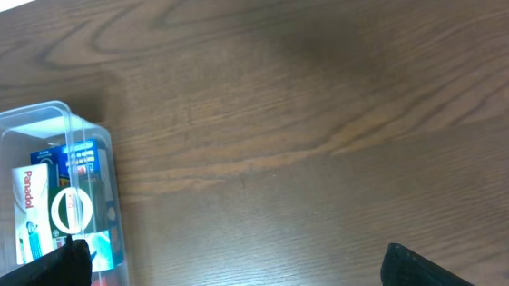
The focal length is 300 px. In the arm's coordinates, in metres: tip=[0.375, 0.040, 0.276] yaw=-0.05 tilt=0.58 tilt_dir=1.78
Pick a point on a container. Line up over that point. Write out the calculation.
Container: at (27, 130)
Going straight down, the gripper lands at: (273, 213)
Offset right in the image ≈ -0.319 m
Offset up in the image ≈ 0.105 m
Image right, in the arm's axes = (cos(yaw), sin(yaw)) = (cos(-0.05), sin(-0.05)) = (0.999, -0.050)
Image up, in the arm's axes = (-sin(yaw), cos(yaw)) = (0.050, 0.999)
Move = offset right * image right + offset up * image up = -0.319 * (0.999, -0.050) + 0.105 * (0.050, 0.999) = (-0.313, 0.121) m
New position = tip + move = (0.375, 0.040) + (-0.313, 0.121) = (0.062, 0.161) m
Length of the move = sqrt((-0.313)^2 + 0.121^2) = 0.336 m
Lined up before the move (within 0.02 m)? 0.336 >= 0.02, so no
